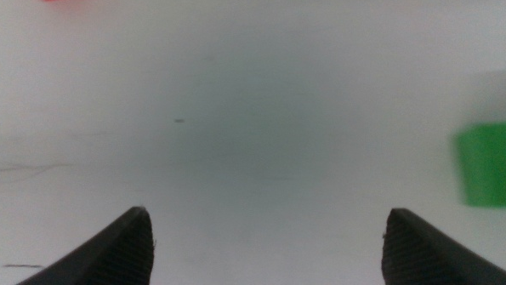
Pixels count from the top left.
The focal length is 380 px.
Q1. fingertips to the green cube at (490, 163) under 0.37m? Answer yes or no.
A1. yes

